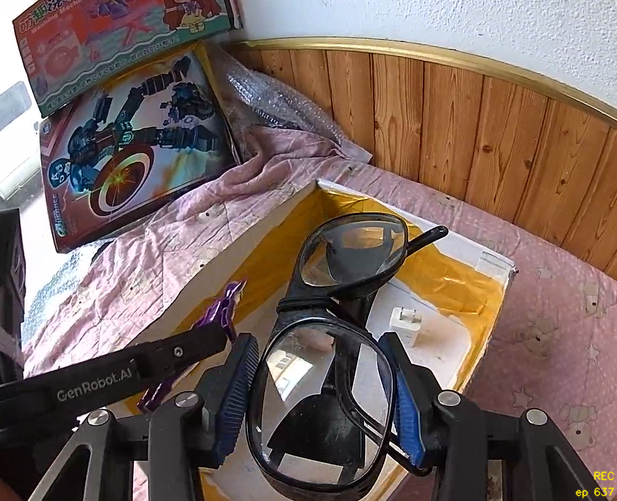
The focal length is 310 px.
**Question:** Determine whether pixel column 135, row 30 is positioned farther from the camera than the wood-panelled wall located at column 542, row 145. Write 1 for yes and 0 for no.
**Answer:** 1

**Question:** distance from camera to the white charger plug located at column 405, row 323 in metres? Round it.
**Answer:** 0.29 m

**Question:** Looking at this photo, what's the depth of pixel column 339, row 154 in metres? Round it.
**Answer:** 0.57 m

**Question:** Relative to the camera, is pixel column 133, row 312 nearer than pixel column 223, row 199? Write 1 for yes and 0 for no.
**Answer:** 1

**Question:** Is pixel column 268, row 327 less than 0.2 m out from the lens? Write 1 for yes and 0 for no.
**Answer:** 0

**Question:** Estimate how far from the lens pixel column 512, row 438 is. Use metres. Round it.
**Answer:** 0.06 m

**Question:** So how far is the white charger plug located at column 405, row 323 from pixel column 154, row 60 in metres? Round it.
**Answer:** 0.67 m

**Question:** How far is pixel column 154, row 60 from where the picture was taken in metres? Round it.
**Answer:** 0.51 m

